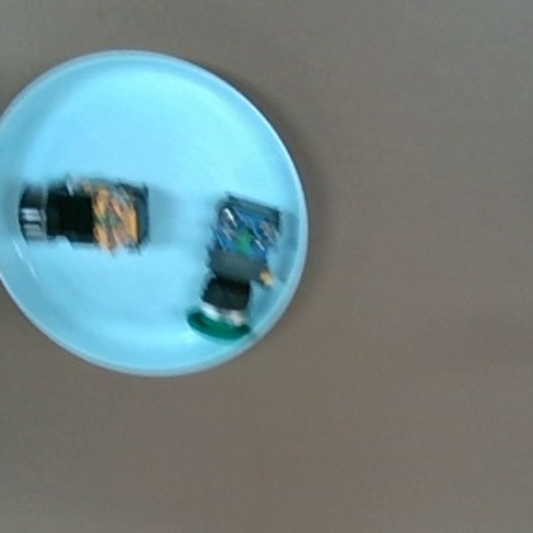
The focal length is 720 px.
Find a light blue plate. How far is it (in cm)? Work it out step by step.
Position in the image: (132, 116)
Edges: (22, 92), (262, 333)
Size in the image = sqrt((262 - 22)^2 + (333 - 92)^2) = 340 px
True size ≈ 18.5 cm
Distance = focal length * true size / size in the image = 720 * 18.5 / 340 = 39.2 cm
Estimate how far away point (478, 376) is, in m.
0.45
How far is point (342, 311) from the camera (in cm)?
43.6
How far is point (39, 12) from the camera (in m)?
0.38
